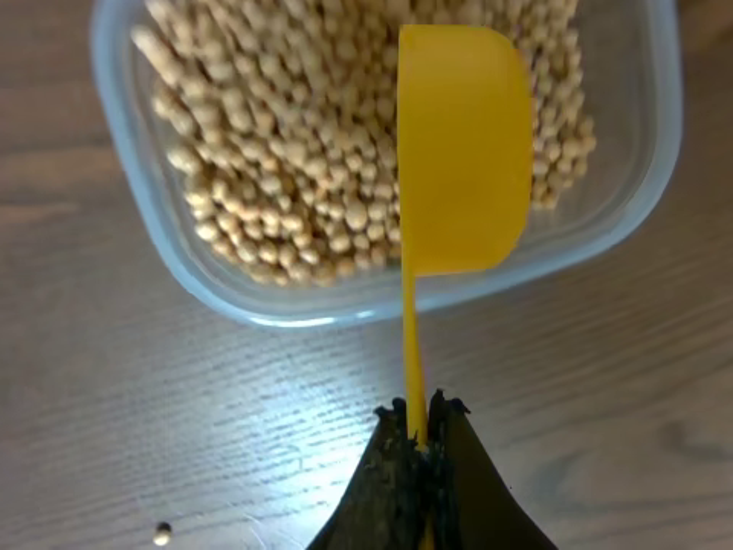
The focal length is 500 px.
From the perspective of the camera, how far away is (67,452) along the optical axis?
0.768 feet

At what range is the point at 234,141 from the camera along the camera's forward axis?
153 mm

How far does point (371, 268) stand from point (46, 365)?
0.159 meters

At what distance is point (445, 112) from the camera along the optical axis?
0.102 m

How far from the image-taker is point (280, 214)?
6.17 inches

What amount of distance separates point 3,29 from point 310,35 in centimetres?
12.7

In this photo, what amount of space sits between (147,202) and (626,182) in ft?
0.466

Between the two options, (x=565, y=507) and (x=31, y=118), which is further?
(x=565, y=507)

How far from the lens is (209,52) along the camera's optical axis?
0.143 meters

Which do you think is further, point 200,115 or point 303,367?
point 303,367

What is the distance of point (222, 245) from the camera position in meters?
0.152

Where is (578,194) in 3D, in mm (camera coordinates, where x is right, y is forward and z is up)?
(74, 167, 28)

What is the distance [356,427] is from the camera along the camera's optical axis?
24.0 centimetres

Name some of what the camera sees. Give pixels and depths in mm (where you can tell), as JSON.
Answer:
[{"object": "clear container", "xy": [642, 184]}, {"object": "bright yellow scoop", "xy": [461, 145], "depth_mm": 102}]

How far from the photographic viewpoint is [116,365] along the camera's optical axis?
226 millimetres

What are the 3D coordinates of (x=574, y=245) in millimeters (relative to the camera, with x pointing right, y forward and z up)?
(65, 150, 9)

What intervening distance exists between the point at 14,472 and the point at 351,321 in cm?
18.9
